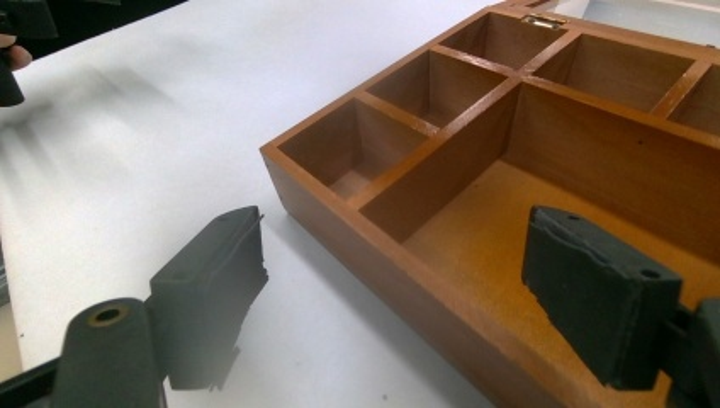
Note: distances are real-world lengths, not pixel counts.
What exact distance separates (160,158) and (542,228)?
27.9 cm

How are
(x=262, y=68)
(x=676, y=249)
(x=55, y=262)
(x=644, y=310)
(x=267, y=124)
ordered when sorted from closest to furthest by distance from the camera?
(x=644, y=310)
(x=676, y=249)
(x=55, y=262)
(x=267, y=124)
(x=262, y=68)

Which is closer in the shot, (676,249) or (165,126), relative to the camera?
(676,249)

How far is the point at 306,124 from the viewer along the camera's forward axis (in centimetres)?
19.4

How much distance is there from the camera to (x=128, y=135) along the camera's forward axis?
31.0 cm

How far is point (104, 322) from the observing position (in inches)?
2.37

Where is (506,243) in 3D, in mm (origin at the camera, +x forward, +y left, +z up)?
(187, -75, -21)

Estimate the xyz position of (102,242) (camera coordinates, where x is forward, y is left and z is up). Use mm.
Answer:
(231, 162, -24)

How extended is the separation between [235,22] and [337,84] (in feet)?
0.690

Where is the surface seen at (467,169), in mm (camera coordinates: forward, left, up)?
(202, -59, 19)

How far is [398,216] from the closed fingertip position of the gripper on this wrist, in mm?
65

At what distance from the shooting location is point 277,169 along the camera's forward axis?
0.594 ft

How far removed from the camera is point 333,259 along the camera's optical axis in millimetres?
199

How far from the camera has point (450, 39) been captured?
23.8 centimetres

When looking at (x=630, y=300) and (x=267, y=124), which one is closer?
(x=630, y=300)

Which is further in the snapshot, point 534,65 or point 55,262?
point 55,262

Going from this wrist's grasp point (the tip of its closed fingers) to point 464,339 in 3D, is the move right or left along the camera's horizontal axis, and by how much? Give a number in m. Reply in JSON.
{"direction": "right", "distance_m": 0.027}

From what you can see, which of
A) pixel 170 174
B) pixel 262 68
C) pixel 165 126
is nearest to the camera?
pixel 170 174

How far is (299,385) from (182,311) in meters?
0.112

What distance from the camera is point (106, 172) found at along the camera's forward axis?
0.280 metres

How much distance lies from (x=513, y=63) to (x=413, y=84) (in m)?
0.083

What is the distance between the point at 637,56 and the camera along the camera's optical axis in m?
0.201

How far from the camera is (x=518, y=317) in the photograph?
164 mm

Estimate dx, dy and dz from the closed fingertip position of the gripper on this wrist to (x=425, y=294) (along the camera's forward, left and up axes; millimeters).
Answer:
(15, -14, -25)

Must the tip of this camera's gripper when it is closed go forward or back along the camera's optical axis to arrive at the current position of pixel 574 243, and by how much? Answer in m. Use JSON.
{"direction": "back", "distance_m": 0.037}

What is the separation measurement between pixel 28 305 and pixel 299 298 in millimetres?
159

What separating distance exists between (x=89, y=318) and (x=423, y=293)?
3.79 inches
